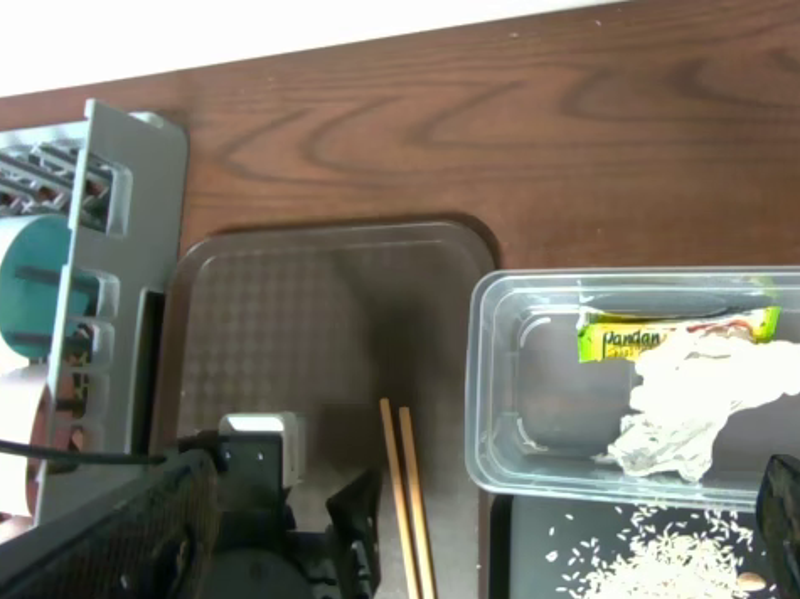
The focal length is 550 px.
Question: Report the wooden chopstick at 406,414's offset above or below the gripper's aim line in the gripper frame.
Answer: 19.3 cm down

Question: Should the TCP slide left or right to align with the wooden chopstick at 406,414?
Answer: Left

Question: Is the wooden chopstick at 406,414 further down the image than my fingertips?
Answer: No

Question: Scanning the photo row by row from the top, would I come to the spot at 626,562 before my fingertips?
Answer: No

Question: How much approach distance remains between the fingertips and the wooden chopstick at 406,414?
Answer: ~28.7 cm

